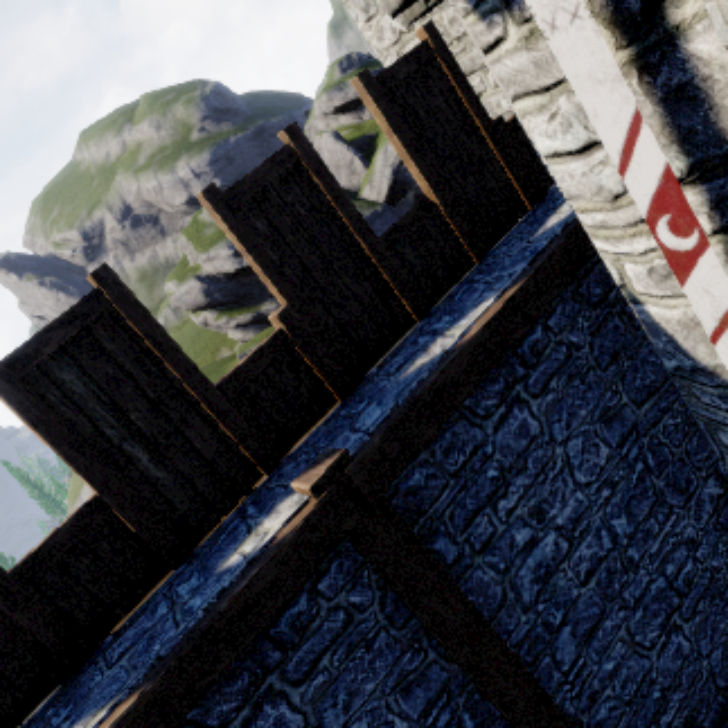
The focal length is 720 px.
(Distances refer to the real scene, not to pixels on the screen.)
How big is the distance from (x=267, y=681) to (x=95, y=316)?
2859 mm

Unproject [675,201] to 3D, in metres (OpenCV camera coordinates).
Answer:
(1.81, -0.93, 4.17)

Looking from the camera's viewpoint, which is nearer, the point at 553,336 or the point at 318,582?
the point at 318,582

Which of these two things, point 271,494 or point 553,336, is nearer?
point 271,494

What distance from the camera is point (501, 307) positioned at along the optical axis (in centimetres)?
585

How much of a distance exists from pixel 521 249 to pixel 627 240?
172cm

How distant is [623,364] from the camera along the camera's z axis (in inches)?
264

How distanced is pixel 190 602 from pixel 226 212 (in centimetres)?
300

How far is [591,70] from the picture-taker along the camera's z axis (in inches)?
157

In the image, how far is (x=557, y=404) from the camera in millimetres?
6265

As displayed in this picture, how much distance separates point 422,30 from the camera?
699 centimetres

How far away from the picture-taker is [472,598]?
5.68 m

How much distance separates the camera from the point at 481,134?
7300 mm

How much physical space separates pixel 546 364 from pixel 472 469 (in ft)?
3.97

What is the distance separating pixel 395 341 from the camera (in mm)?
6648

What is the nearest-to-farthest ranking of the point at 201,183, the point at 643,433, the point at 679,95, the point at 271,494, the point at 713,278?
the point at 679,95 < the point at 713,278 < the point at 271,494 < the point at 643,433 < the point at 201,183

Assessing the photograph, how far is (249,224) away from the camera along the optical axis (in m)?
6.03

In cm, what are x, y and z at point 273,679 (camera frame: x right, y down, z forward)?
(-61, 216, 482)

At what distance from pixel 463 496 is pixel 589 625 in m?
1.88

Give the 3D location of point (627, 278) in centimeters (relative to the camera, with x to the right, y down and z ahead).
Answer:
(197, -63, 534)

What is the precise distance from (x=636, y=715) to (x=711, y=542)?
1.92 metres

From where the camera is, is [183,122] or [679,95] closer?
[679,95]

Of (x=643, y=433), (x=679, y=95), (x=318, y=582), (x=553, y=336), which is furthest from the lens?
(x=643, y=433)
